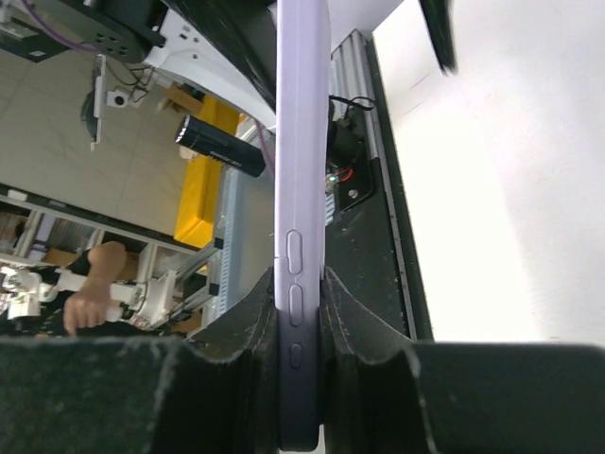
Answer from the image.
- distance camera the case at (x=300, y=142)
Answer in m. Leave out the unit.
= 0.093
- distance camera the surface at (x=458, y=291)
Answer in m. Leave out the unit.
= 0.388
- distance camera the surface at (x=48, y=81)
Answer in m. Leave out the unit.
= 2.407
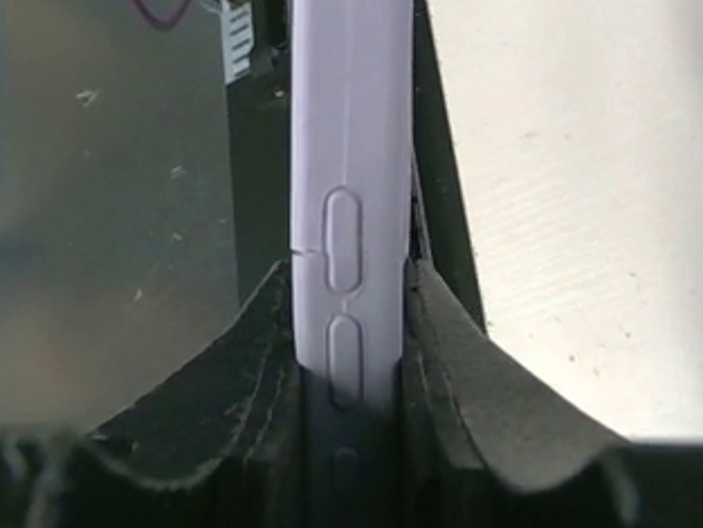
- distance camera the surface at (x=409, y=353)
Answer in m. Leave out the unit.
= 0.102
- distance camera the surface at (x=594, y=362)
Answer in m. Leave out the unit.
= 0.407
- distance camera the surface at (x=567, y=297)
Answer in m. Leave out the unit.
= 0.420
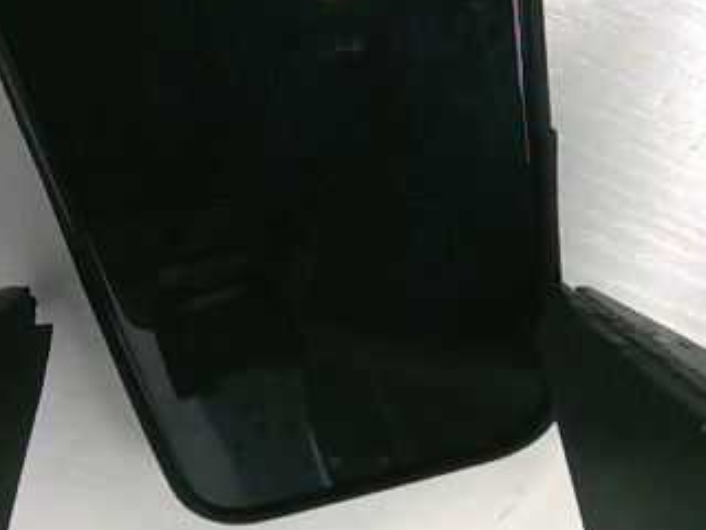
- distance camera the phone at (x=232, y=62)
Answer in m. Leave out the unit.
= 0.116
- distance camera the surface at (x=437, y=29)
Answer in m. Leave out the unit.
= 0.117
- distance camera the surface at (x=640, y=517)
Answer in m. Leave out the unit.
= 0.114
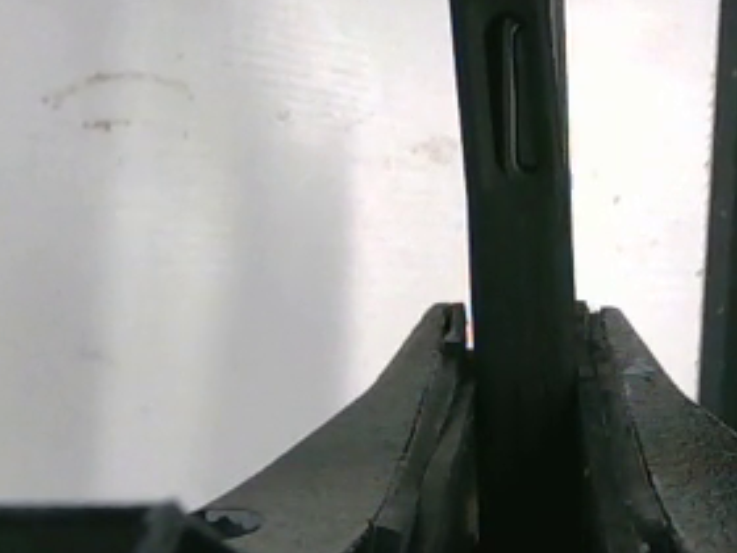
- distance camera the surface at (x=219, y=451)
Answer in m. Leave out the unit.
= 0.378
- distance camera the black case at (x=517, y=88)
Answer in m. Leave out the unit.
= 0.116
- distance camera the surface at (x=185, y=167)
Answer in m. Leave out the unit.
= 0.379
